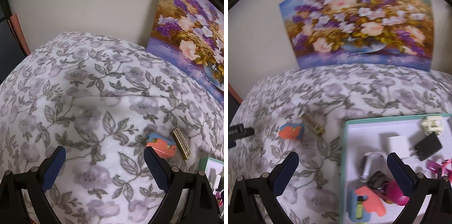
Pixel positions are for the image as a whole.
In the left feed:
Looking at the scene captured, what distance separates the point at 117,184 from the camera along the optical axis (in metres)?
0.166

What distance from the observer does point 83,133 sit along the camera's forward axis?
0.207 metres

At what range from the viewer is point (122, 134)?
210 mm

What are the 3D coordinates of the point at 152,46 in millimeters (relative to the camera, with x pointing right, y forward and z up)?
(156, 326, 249)

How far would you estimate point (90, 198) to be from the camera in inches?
5.87

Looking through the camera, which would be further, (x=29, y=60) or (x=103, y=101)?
(x=29, y=60)

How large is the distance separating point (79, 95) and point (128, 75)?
5.69 inches

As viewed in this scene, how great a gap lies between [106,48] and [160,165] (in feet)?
1.284

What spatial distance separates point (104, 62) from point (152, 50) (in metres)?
0.200

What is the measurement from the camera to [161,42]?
0.969ft

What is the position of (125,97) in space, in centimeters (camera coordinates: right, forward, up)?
(2.9, 23.2, 3.2)

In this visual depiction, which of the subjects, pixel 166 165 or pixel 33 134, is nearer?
pixel 166 165

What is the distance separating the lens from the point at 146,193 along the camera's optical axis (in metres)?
0.157

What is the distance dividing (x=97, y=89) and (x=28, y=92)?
0.217 meters

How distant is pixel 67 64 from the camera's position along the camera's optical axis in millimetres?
299

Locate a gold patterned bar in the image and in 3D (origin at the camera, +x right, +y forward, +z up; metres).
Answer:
(181, 145), at (0.154, 0.189, -0.070)

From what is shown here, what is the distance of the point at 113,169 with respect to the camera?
179mm

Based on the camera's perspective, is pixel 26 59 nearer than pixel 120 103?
No
